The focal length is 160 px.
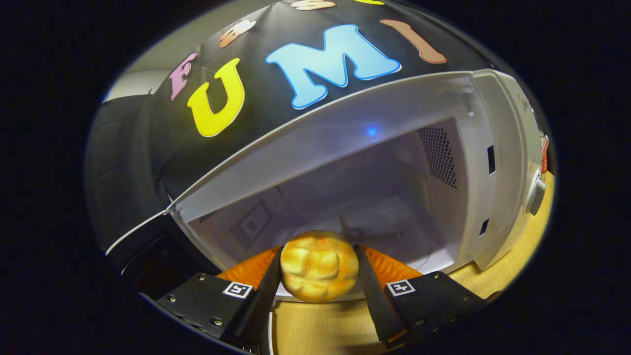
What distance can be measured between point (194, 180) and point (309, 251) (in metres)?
0.676

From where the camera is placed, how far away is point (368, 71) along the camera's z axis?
0.327 meters

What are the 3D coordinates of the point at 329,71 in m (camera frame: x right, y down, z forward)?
(0.028, -0.362, 0.350)

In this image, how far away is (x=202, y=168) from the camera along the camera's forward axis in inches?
20.28

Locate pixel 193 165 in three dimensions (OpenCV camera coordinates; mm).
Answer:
(-521, -85, 516)

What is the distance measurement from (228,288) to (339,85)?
1.630 feet

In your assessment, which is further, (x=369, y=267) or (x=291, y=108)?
(x=291, y=108)

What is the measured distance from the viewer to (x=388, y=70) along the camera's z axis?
0.312m

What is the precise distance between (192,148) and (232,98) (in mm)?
284

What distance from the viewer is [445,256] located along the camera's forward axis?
4.72 inches

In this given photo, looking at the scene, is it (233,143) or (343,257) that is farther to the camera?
(233,143)

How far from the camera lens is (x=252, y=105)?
42.5 cm

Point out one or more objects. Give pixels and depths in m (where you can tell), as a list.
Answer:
- round knob [537, 195]
- wooden tabletop [325, 325]
- white microwave [339, 133]
- microwave door [143, 257]
- golden bread roll [319, 266]: 0.103 m

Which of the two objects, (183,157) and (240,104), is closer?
(240,104)

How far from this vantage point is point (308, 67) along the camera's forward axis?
1.155 feet

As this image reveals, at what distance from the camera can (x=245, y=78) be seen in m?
0.391

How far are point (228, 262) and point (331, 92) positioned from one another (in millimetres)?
484

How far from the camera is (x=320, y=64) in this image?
342 millimetres
